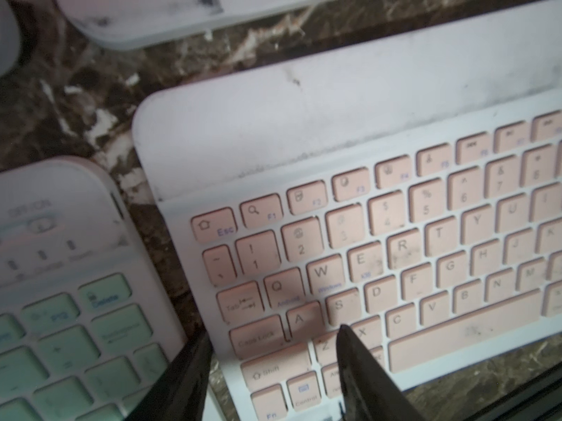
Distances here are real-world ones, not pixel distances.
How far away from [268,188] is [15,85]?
0.07 meters

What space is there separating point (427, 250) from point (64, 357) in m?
0.13

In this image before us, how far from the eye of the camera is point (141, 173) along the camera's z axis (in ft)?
0.24

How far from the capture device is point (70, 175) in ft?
0.21

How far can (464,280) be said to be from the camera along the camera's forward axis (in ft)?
0.34

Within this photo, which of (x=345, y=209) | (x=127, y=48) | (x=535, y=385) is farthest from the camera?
(x=535, y=385)

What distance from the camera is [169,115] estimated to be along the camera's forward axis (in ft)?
0.22

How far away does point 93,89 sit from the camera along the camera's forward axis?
63 mm

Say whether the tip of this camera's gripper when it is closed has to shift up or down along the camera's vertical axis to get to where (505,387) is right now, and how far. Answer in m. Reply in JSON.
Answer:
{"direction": "down", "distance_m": 0.065}

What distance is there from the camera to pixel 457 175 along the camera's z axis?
90 millimetres

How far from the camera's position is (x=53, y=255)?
0.07 meters

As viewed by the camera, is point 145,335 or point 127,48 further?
point 145,335

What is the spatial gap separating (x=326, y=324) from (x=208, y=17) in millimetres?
105

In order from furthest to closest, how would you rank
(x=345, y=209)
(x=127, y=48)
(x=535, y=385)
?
(x=535, y=385), (x=345, y=209), (x=127, y=48)

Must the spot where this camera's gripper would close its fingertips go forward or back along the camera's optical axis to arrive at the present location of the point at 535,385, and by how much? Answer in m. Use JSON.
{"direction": "forward", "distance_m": 0.084}

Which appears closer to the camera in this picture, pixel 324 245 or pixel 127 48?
pixel 127 48

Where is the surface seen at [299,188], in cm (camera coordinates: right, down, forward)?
(0.6, -0.7, 8.0)

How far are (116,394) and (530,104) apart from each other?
181 millimetres

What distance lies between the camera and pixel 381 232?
0.293ft

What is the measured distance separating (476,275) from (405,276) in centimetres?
3.5

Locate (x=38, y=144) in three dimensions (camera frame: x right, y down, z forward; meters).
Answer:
(-0.068, -0.017, 0.063)

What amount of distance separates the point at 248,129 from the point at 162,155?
0.087 ft

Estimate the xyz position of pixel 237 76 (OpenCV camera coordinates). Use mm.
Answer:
(-13, -38, 70)

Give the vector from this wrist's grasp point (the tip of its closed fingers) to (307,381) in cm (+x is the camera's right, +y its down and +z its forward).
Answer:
(1.4, 1.8, 0.4)

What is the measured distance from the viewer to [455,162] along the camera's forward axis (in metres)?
0.09

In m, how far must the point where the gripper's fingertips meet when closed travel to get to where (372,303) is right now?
0.04

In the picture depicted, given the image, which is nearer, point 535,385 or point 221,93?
point 221,93
